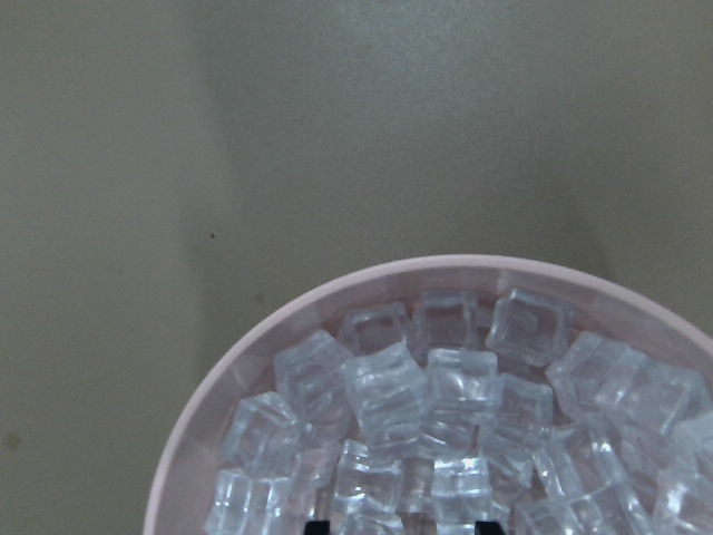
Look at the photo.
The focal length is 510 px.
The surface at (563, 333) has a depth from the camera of 178 mm.
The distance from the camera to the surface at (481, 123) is 240 mm.
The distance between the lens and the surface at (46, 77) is 278 mm.
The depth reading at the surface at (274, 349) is 174 mm.
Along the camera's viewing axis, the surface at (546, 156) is 235 mm out.
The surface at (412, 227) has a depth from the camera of 246 mm.
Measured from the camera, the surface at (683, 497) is 158 mm away.
